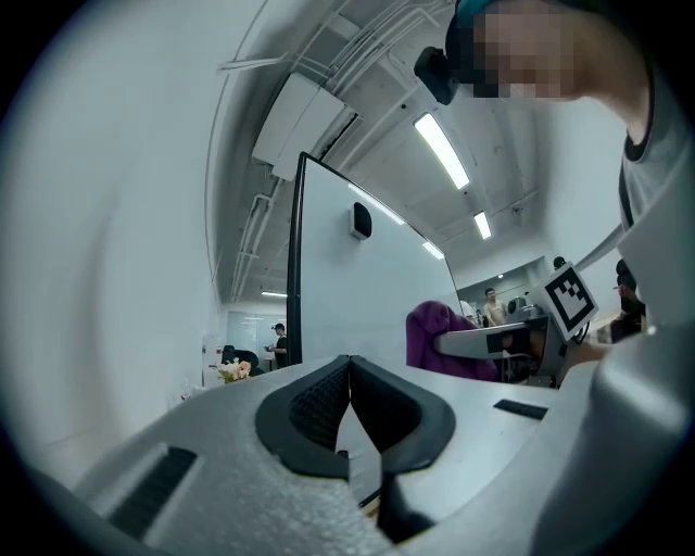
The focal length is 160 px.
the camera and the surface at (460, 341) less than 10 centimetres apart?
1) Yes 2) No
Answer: 2
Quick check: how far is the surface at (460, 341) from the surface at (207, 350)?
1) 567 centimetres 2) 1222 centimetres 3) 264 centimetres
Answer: 3
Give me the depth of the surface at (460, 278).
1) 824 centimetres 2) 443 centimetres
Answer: 2
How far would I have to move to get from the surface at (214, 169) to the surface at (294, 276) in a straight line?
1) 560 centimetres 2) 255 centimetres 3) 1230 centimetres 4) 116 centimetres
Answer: 4
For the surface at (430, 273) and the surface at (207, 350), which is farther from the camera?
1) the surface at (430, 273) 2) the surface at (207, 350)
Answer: 2
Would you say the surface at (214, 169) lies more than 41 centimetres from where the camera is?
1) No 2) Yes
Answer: 2
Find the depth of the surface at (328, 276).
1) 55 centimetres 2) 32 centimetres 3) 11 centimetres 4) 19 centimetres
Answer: 2
